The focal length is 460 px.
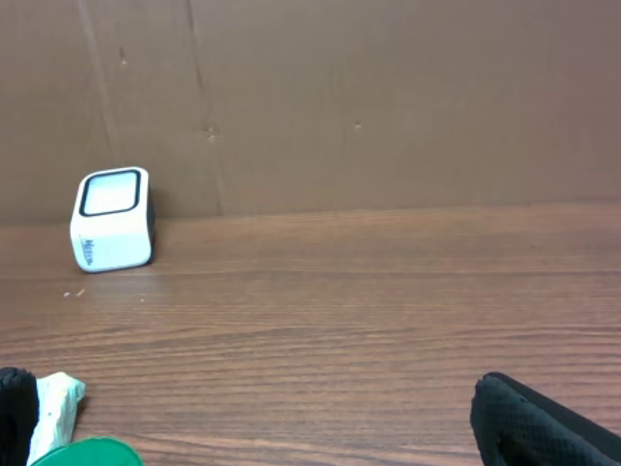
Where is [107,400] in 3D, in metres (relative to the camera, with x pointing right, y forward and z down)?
(-0.157, 0.339, 0.130)

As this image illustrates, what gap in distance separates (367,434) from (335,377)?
5.4cm

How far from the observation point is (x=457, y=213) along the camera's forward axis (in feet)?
1.99

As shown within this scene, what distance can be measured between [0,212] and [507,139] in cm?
74.0

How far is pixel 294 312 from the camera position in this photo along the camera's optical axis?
1.416ft

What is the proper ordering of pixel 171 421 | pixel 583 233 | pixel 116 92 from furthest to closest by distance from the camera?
pixel 116 92 > pixel 583 233 > pixel 171 421

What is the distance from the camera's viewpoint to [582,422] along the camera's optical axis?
0.07 m

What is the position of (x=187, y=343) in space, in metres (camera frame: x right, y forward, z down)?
(-0.110, 0.397, 0.098)

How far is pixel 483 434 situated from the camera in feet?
0.31

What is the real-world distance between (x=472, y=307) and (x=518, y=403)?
361 mm

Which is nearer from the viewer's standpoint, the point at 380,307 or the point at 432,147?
the point at 380,307

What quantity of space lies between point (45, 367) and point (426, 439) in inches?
12.27

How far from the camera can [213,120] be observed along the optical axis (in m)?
0.59

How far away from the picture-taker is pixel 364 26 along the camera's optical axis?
0.54 m

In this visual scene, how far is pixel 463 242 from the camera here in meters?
0.54

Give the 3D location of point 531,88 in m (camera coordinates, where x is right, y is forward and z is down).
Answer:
(0.252, 0.557, -0.168)

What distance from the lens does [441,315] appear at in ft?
1.37

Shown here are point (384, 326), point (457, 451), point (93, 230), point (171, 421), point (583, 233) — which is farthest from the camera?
point (583, 233)

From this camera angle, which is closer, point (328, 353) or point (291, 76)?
point (328, 353)

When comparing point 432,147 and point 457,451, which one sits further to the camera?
point 432,147

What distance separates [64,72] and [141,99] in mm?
111

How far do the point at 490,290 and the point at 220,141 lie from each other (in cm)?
37.1

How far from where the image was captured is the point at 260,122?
0.59m
